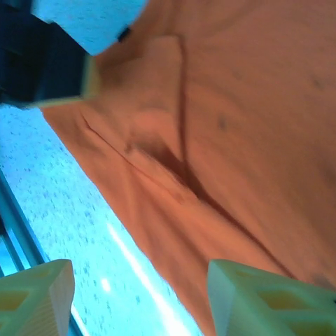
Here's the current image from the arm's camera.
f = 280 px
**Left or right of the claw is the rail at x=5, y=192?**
left

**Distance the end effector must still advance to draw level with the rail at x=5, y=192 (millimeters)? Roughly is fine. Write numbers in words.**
two hundred thirty-one millimetres

